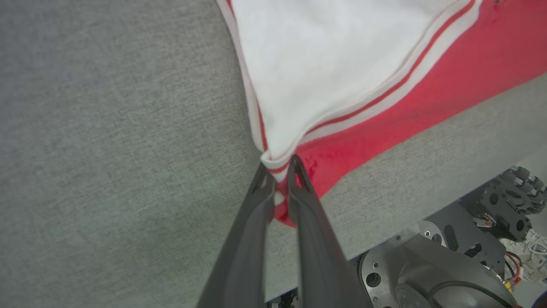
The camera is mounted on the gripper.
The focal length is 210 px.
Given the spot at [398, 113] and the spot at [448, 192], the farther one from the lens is the spot at [448, 192].
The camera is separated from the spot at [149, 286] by 115 millimeters.
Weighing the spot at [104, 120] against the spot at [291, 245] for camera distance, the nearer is the spot at [104, 120].
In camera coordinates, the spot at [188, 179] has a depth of 111 millimeters.
